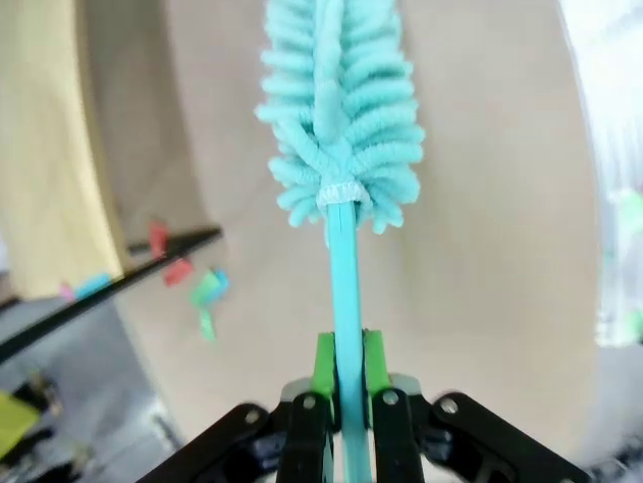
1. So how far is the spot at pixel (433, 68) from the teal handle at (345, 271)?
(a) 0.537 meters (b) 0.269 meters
(b) 0.269 meters
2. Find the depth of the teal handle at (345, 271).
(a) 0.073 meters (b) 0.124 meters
(b) 0.124 meters
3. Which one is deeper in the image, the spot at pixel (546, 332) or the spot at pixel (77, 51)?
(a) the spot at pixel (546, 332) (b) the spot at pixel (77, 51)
(a) the spot at pixel (546, 332)
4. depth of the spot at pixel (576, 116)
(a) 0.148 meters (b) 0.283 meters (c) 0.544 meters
(b) 0.283 meters
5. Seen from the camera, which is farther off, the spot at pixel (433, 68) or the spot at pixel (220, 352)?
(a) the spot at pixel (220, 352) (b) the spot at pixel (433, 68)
(a) the spot at pixel (220, 352)
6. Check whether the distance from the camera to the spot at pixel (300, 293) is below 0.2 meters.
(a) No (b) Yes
(a) No
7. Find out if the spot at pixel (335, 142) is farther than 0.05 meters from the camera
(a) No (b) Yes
(b) Yes
